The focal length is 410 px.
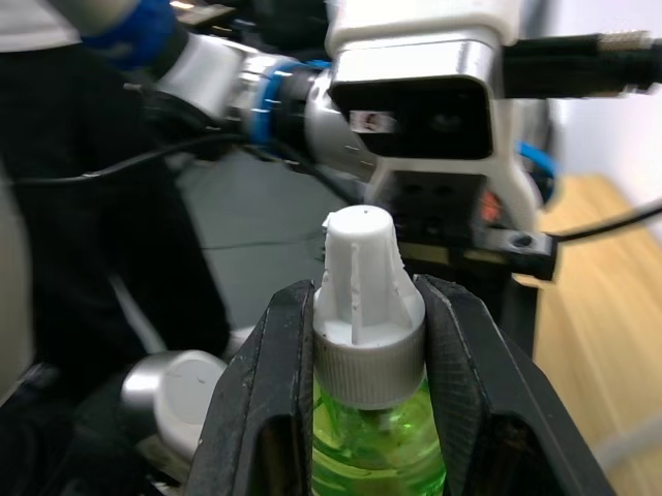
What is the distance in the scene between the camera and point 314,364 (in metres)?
0.089

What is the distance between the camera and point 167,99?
234 millimetres

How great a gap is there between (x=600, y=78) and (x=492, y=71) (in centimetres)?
3.1

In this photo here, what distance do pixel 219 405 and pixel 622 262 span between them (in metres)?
0.435

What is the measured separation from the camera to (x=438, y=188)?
141 millimetres

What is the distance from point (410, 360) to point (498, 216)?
0.085m

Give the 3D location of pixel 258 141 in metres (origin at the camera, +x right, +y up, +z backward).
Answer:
(-0.045, 0.067, -0.249)

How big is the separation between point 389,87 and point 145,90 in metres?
0.193

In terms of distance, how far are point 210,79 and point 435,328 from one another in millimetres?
218

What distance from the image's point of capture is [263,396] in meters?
0.062

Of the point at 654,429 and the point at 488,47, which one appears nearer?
the point at 488,47

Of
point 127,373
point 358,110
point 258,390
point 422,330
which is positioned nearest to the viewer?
point 258,390

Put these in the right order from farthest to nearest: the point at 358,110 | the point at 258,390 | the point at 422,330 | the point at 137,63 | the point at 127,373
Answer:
the point at 127,373, the point at 137,63, the point at 358,110, the point at 422,330, the point at 258,390

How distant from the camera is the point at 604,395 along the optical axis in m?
0.281

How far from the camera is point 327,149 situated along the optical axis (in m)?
0.238

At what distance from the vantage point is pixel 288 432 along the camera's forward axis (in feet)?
0.198

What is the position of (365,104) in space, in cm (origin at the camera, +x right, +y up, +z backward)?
(1.0, 4.0, -11.0)

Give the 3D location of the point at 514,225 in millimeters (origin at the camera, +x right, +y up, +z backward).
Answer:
(68, 8, -148)

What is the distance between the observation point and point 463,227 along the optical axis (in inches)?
5.24

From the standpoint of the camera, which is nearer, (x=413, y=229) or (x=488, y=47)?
(x=488, y=47)

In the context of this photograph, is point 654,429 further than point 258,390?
Yes

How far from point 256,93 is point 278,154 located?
0.039 meters

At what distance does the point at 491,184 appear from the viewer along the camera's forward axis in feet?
0.453
